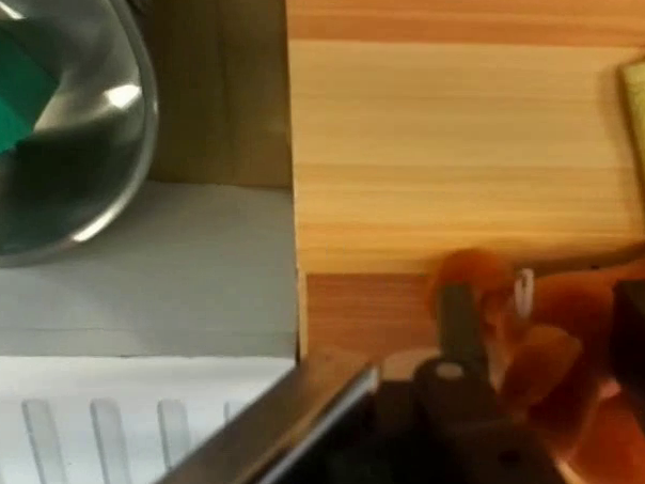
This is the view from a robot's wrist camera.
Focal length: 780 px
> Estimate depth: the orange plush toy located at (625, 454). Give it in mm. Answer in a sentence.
Relative to the camera, the orange plush toy located at (625, 454) sits at a depth of 157 millimetres.
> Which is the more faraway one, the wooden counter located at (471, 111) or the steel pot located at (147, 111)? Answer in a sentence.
Of the pair the wooden counter located at (471, 111) and the steel pot located at (147, 111), the one farther out is the steel pot.
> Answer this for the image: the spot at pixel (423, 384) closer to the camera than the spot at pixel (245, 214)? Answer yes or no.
Yes
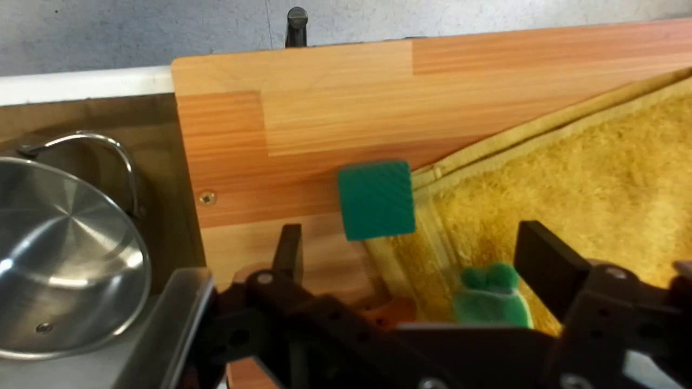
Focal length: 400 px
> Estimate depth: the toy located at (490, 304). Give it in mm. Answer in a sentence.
Relative to the camera, the toy located at (490, 304) sits at a depth of 177 millimetres.
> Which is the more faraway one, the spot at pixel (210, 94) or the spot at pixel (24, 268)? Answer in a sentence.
Of the pair the spot at pixel (210, 94) and the spot at pixel (24, 268), the one farther out is the spot at pixel (24, 268).
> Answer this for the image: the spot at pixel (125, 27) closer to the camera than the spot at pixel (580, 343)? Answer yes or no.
No
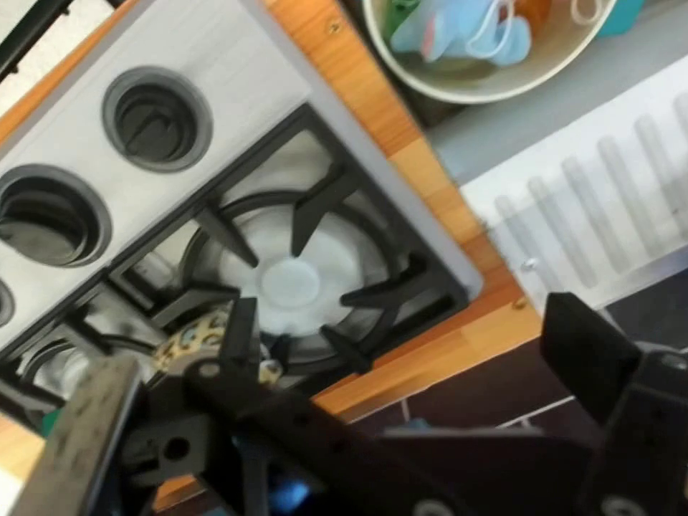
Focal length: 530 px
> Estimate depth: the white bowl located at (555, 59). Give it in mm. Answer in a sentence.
Relative to the camera, the white bowl located at (555, 59) sits at a depth of 275 millimetres.
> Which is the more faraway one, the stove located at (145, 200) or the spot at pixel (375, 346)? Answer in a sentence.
Of the pair the stove located at (145, 200) and the spot at pixel (375, 346), the one farther out is the spot at pixel (375, 346).
